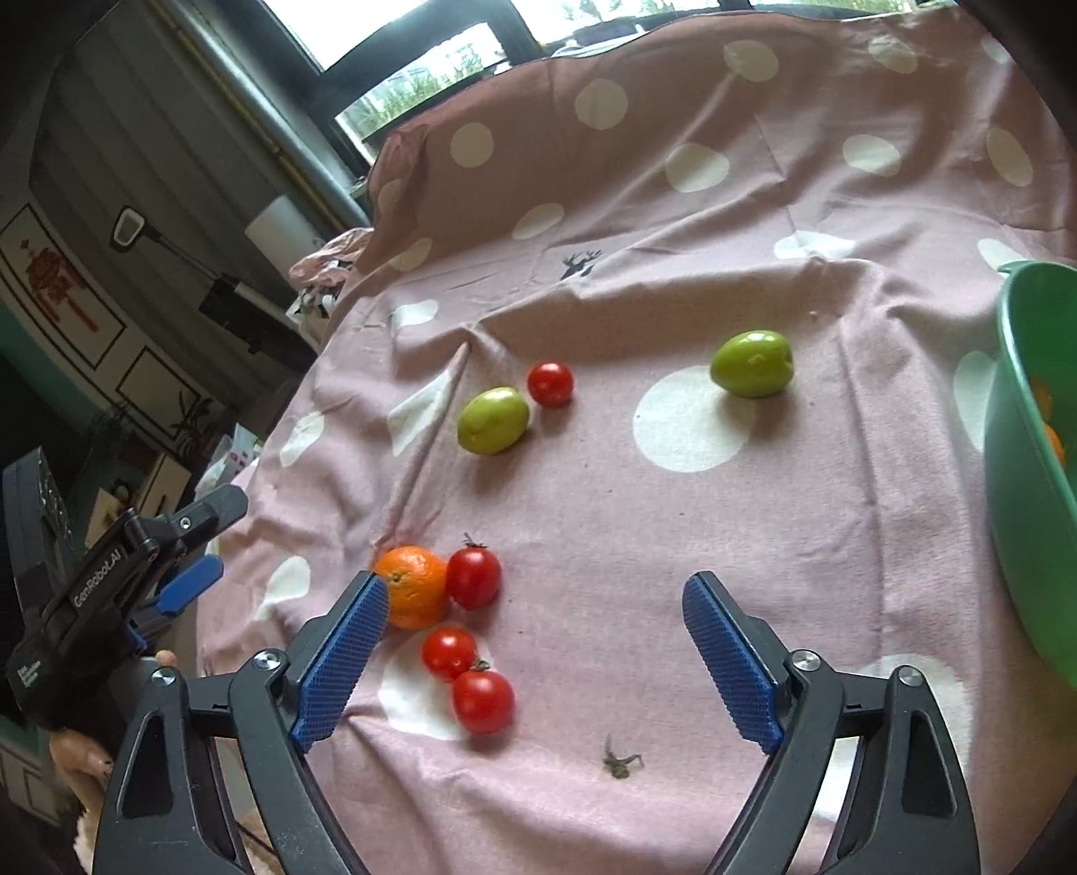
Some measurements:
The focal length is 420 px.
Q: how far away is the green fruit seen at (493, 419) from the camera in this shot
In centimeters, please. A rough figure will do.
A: 24 cm.
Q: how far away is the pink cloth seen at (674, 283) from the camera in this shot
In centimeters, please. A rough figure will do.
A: 23 cm.
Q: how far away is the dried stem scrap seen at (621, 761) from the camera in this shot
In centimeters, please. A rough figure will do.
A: 13 cm.
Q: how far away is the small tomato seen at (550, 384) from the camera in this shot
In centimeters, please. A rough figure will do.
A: 25 cm.
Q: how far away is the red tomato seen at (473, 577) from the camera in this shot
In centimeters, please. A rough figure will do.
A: 19 cm.
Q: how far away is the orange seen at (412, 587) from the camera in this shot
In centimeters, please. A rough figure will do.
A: 19 cm.
